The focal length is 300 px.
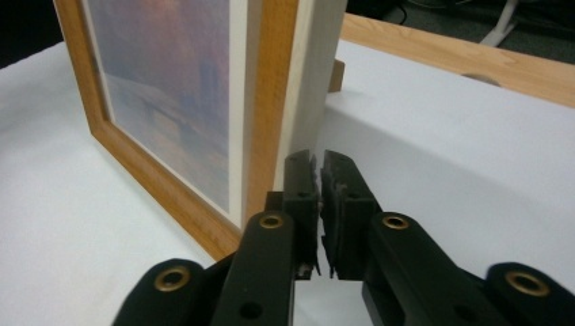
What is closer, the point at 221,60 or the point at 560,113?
the point at 221,60

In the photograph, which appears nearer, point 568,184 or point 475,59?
point 568,184

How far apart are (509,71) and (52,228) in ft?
1.531

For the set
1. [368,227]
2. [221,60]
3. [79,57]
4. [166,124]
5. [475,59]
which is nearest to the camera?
[368,227]

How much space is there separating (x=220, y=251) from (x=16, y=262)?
164 millimetres

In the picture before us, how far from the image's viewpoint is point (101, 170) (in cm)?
27.4

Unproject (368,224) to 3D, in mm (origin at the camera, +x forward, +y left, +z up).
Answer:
(77, -21, -16)

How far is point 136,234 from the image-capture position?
8.81 inches

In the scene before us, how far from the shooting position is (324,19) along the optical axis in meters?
0.107

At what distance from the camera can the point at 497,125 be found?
0.247 metres

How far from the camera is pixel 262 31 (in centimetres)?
11.8

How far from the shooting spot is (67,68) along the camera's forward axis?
410 mm

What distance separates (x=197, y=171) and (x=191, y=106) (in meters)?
0.044

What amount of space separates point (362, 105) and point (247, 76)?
0.180 metres

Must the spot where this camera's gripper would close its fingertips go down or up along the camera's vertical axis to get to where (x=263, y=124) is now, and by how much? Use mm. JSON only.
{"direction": "up", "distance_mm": 22}

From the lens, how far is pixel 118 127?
0.254 meters

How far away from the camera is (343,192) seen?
0.265 ft

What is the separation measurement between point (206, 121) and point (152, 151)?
3.45 inches

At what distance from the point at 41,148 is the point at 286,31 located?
0.324m

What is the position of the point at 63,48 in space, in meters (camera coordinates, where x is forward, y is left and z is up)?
(0.455, 0.348, 0.178)

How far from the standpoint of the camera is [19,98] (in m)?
0.376

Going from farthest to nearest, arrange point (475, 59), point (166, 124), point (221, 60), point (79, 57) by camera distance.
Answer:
point (475, 59), point (79, 57), point (166, 124), point (221, 60)

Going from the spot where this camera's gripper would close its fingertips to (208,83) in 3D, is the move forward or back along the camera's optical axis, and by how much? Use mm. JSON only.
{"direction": "forward", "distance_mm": 40}

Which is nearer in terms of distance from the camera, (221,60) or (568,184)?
(221,60)

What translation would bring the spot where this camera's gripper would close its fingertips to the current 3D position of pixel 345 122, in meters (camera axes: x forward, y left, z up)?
(0.160, -0.045, 0.043)

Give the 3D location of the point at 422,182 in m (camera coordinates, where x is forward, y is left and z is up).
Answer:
(0.220, -0.102, -0.015)

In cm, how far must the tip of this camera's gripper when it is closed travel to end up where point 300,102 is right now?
3.1
